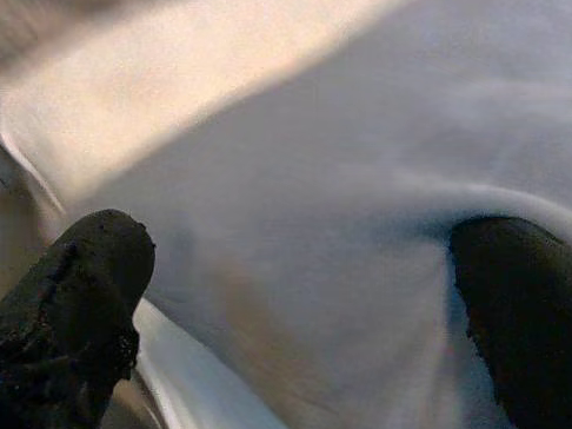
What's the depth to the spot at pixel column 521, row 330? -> 8.3 centimeters.
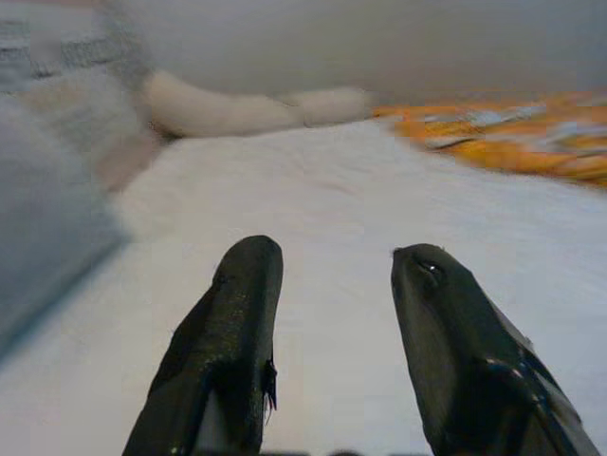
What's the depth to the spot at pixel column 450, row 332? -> 6.7 centimeters.
